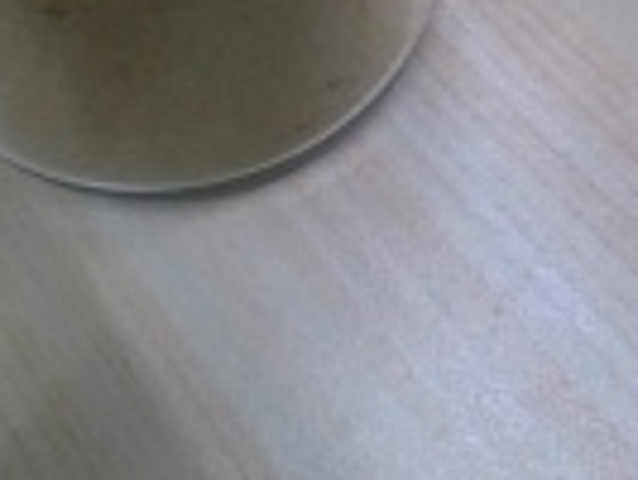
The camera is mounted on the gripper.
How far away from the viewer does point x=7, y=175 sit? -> 5.5 in
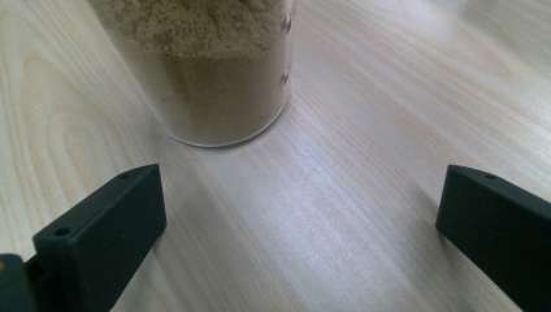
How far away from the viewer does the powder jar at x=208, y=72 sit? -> 3.8 in
